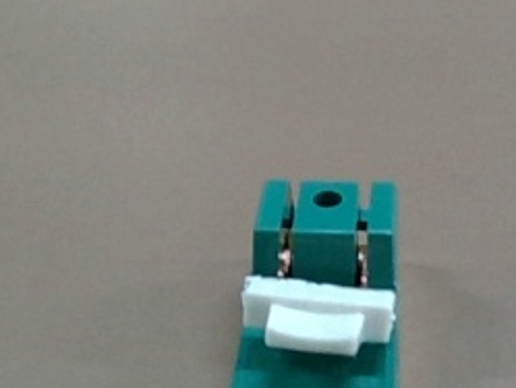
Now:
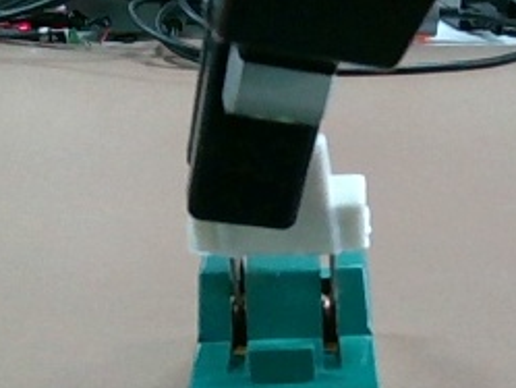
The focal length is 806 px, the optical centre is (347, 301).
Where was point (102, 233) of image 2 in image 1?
[173, 144]
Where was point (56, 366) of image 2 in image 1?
[135, 280]
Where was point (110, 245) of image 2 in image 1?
[180, 158]
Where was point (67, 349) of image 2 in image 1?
[144, 264]
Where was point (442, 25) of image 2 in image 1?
out of view
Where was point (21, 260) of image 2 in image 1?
[103, 170]
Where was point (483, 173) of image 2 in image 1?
out of view
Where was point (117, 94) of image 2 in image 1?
out of view
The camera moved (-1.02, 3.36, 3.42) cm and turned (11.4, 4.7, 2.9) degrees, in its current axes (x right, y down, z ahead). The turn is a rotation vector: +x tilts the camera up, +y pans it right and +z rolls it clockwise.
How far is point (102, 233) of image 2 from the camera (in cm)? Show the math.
Match in image 1: (173, 144)
Lens distortion: small
With the camera's turn undone = (173, 144) rotated by (-11.4, -4.7, -2.9) degrees = (102, 315)
Shift in y = 315 - 233 = 82 px
Pixels from centre = 315 - 301 = 14 px
Depth = (focal length × move down - pixels from centre × move ahead) / shift = (806 × 3.36 - 14 × 3.42) / 82 = (2708.16 - 47.88) / 82 = 2660.28 / 82 = 32.4 cm
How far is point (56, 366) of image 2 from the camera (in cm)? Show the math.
Match in image 1: (135, 280)
Lens distortion: small
With the camera's turn undone = (135, 280) rotated by (-11.4, -4.7, -2.9) degrees = (62, 456)
Shift in y = 456 - 366 = 90 px
Pixels from centre = 456 - 301 = 155 px
Depth = (focal length × move down - pixels from centre × move ahead) / shift = (806 × 3.36 - 155 × 3.42) / 90 = (2708.16 - 530.1) / 90 = 2178.06 / 90 = 24.2 cm
